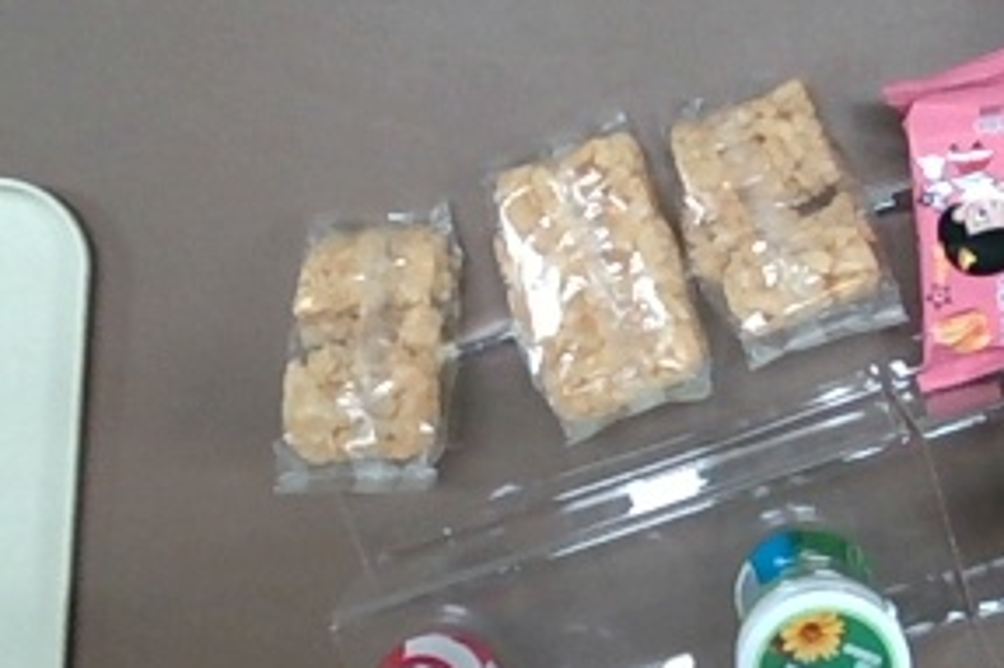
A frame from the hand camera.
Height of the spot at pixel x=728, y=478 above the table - 0.0 centimeters
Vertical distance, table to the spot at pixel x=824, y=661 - 15.6 centimeters
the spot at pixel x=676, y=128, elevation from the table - 1.6 centimeters
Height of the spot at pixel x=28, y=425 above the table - 0.0 centimeters
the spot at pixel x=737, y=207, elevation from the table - 3.5 centimeters
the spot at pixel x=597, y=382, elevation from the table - 4.7 centimeters
